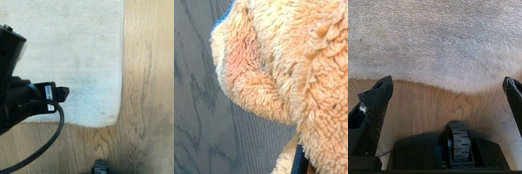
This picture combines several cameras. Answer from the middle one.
The depth of the point at (237,75) is 15.2 centimeters.
The distance from the point at (191,86) to the point at (237,75) is 30.6 centimeters.
The point at (174,34) has a depth from the camera of 43.1 centimeters.
